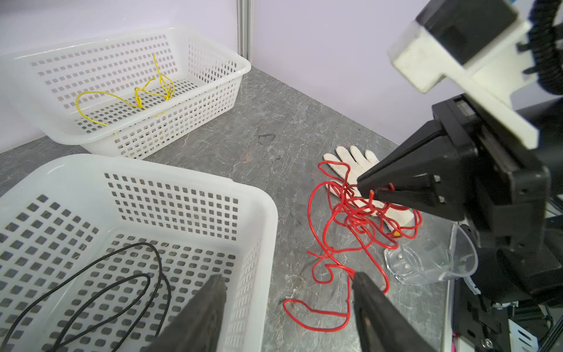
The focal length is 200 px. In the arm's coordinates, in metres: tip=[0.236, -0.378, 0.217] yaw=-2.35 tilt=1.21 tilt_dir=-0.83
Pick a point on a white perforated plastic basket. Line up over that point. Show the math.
White perforated plastic basket: pixel (91, 204)
Going straight down, the gripper lands at: (266, 322)
Offset right in the image ≈ -0.225 m
Offset up in the image ≈ 0.117 m
Image right, in the arm's axes = (cos(yaw), sin(yaw)) = (cos(-2.35), sin(-2.35)) = (-0.703, -0.711)
Image up, in the arm's axes = (-sin(yaw), cos(yaw)) = (0.711, -0.703)
Move = offset right × image right + offset up × image up = -0.225 × (-0.703, -0.711) + 0.117 × (0.711, -0.703) = (0.241, 0.078) m
New position = tip + move = (0.236, -0.378) + (0.241, 0.078) = (0.477, -0.300) m
Distance to move = √(0.241² + 0.078²) = 0.253 m
Already lined up (within 0.02 m)? 0.253 ≥ 0.02, so no
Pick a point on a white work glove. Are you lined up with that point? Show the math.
White work glove: pixel (360, 164)
Going straight down, the gripper lands at: (266, 322)
Offset right in the image ≈ 0.202 m
Offset up in the image ≈ 0.285 m
Image right, in the arm's axes = (cos(yaw), sin(yaw)) = (cos(-2.35), sin(-2.35)) = (-0.703, -0.711)
Image up, in the arm's axes = (-sin(yaw), cos(yaw)) = (0.711, -0.703)
Move = offset right × image right + offset up × image up = 0.202 × (-0.703, -0.711) + 0.285 × (0.711, -0.703) = (0.061, -0.344) m
New position = tip + move = (0.236, -0.378) + (0.061, -0.344) = (0.297, -0.722) m
Distance to move = √(0.061² + (-0.344)²) = 0.349 m
Lined up (within 0.02 m)? 0.349 ≥ 0.02, so no
